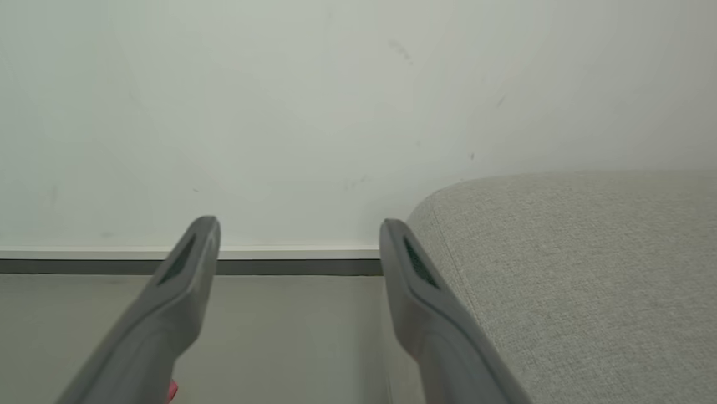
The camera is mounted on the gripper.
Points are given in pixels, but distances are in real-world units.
Q: Straight-line distance, the spot at (252, 334) to the spot at (675, 6)?
A: 813 millimetres
Q: How far is the spot at (503, 101) from me, looking through this camera?
A: It's roughly 665 millimetres from the lens.
Q: What distance is the spot at (705, 307) from the camera at?
A: The spot at (705, 307) sits about 269 millimetres away.
Q: Is the spot at (678, 326) nearer the camera than the spot at (675, 6), or is it the reverse?
A: The spot at (678, 326), it seems.
Q: What depth does the camera see the seat near (648, 304) at?
A: 277 millimetres, roughly.
Q: What's the spatial distance between the seat near (648, 304) and the spot at (678, 326)?
A: About 21 millimetres apart.
